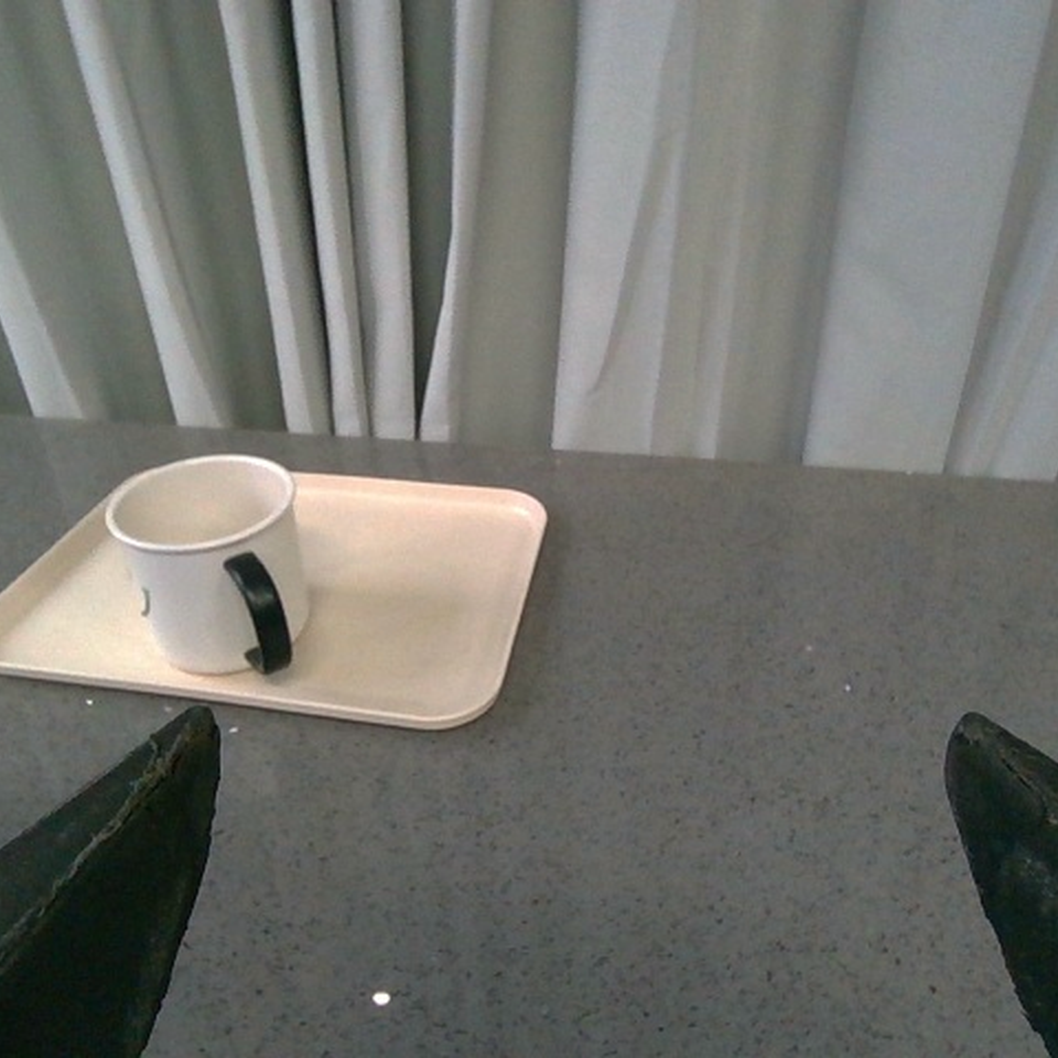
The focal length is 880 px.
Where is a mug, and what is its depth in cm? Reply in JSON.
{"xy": [239, 545], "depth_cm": 41.8}
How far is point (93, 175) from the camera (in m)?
0.650
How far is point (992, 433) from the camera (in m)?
0.602
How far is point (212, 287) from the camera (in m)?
0.684
